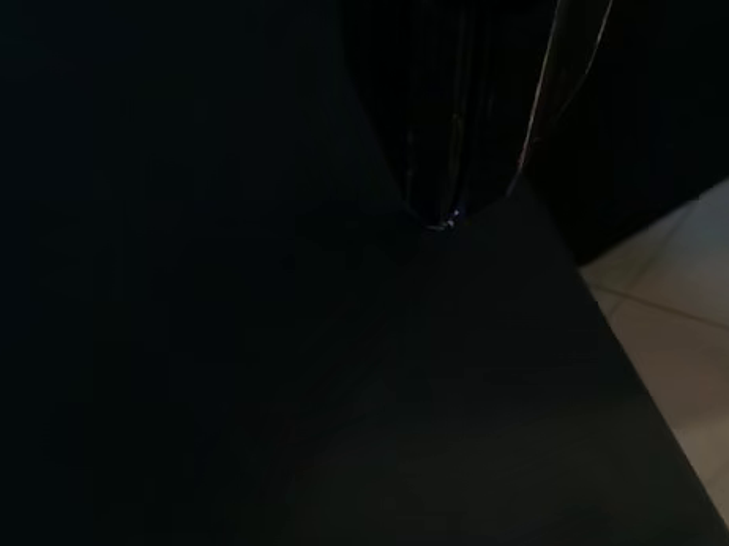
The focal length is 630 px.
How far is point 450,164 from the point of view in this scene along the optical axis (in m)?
0.084

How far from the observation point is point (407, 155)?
0.276 feet

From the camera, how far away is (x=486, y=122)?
3.01 inches

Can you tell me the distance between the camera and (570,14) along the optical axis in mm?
66
